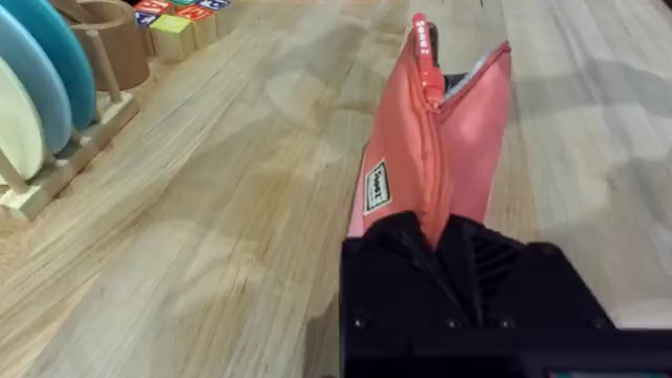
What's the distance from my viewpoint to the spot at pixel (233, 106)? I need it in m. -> 0.347 m
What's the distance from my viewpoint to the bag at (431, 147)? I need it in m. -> 0.204 m
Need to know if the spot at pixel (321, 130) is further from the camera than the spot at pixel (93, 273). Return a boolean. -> true
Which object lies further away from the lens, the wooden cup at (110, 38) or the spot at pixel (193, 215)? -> the wooden cup at (110, 38)
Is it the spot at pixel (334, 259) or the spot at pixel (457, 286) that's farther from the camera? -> the spot at pixel (334, 259)
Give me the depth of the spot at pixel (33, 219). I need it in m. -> 0.244 m
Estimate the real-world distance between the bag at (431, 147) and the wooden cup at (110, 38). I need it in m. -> 0.276 m
